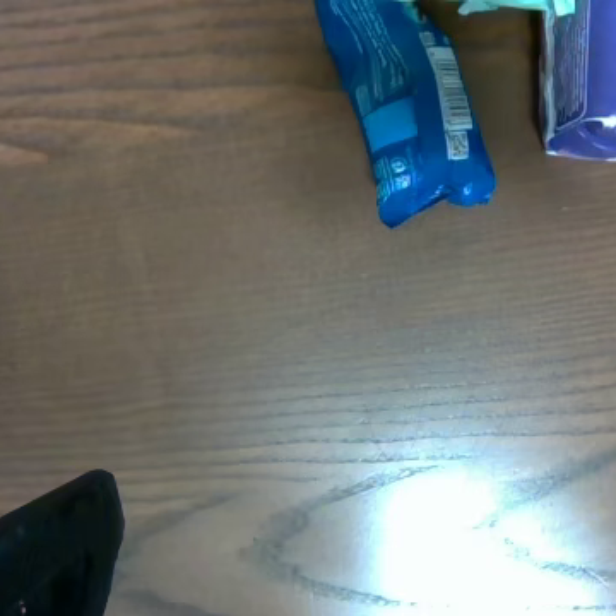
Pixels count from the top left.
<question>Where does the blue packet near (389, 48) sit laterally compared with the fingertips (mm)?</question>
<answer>right by 4mm</answer>
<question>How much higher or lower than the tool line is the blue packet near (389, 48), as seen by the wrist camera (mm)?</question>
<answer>up by 68mm</answer>
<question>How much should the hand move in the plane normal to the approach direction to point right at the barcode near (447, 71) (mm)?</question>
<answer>right by 28mm, then up by 59mm</answer>
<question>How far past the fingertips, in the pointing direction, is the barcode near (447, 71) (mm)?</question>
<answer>182mm</answer>
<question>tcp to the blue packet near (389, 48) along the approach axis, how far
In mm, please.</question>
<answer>187mm</answer>
